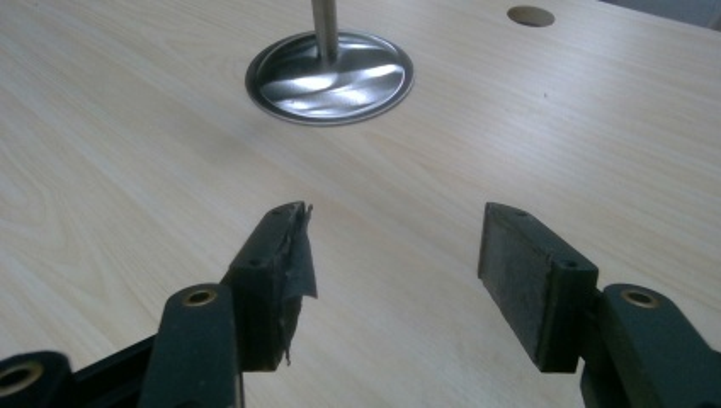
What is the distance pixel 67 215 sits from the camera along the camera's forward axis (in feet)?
0.791

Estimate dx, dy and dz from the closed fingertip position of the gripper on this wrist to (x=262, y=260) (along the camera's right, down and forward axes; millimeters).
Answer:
(-28, 5, -41)

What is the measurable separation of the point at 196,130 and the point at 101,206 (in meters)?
0.087

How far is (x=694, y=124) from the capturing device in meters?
0.294

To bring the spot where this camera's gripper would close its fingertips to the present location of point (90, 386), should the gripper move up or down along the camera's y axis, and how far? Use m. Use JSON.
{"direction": "down", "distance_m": 0.022}

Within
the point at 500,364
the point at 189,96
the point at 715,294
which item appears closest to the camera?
the point at 500,364

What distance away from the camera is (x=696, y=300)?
205 mm

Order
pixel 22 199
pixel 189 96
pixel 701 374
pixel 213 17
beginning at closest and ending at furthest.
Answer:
pixel 701 374
pixel 22 199
pixel 189 96
pixel 213 17

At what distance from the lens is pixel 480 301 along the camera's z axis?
8.05 inches

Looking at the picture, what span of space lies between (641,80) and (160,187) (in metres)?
0.411

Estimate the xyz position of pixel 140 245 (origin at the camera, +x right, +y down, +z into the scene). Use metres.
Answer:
(-0.135, 0.026, 0.227)

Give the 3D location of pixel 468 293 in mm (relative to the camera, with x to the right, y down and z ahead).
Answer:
(61, 50, 207)

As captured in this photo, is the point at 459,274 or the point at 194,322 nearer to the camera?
the point at 194,322

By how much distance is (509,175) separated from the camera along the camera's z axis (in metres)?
0.260

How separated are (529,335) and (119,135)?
1.045 feet

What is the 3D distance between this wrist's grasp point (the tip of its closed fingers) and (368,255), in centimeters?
11.2

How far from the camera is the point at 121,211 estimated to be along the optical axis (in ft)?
0.795

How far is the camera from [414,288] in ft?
0.686

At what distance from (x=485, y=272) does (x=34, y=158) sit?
33.0cm

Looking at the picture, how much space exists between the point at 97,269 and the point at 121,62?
0.764ft

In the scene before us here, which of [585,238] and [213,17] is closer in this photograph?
[585,238]

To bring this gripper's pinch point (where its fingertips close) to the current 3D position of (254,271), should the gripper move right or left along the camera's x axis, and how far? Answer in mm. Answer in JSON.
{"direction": "left", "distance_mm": 29}

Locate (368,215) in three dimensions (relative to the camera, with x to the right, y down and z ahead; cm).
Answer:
(0.5, 0.7, 24.0)

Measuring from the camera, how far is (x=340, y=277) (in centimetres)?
21.3

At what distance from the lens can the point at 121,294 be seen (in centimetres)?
20.7

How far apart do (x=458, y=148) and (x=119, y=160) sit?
9.88 inches
